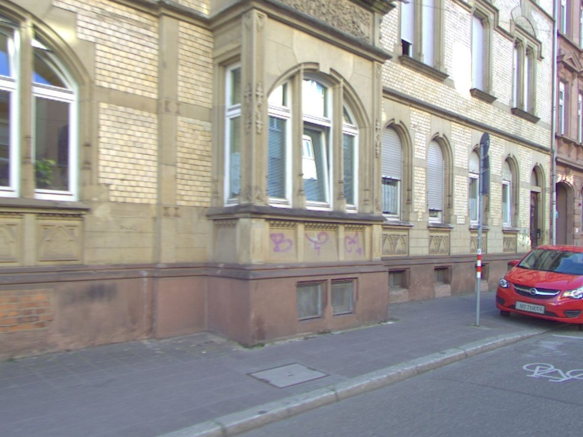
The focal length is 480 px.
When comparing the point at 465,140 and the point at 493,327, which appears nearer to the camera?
the point at 493,327

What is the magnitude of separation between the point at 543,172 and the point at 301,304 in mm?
14205

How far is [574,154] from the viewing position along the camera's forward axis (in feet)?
66.0

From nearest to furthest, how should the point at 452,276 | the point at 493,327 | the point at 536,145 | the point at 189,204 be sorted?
the point at 189,204 → the point at 493,327 → the point at 452,276 → the point at 536,145

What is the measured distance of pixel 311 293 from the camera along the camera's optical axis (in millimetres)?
7539

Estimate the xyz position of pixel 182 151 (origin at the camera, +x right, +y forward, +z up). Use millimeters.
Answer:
(-1605, 6981, 935)

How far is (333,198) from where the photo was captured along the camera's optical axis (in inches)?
325

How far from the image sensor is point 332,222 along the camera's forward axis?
25.9 ft

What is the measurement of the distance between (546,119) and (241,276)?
50.5ft

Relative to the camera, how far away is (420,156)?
12009mm

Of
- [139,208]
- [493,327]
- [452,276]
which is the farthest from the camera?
[452,276]

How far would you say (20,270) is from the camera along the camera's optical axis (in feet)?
17.7

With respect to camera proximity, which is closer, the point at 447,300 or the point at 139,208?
the point at 139,208

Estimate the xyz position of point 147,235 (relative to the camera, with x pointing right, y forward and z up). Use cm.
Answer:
(-203, 667, -23)

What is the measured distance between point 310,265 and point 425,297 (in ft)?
17.9

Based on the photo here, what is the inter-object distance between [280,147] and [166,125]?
1762mm

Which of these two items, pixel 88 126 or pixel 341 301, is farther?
pixel 341 301

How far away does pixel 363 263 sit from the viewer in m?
8.35

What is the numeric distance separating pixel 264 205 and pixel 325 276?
1615 millimetres

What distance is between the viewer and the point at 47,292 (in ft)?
18.3

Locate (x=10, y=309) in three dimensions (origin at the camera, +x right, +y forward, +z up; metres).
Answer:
(-3.24, 5.26, -1.01)

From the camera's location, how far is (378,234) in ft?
28.8

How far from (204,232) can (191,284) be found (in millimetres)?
796
